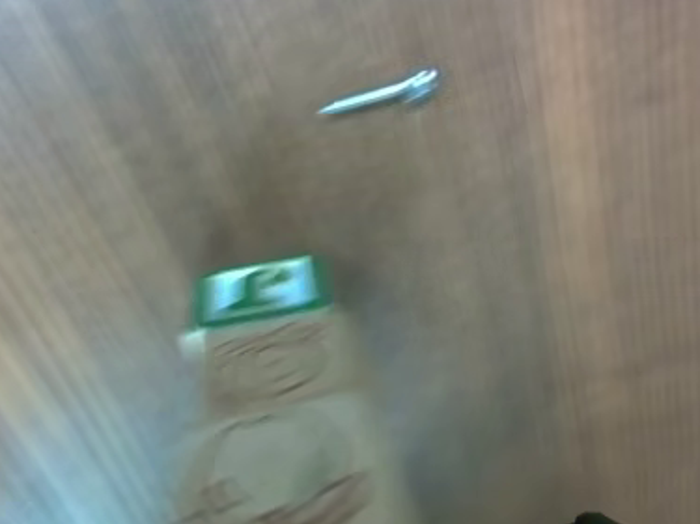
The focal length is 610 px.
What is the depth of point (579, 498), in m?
0.20
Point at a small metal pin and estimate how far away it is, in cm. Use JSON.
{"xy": [417, 86], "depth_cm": 13.1}
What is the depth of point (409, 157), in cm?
13.9
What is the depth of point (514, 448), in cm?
18.3
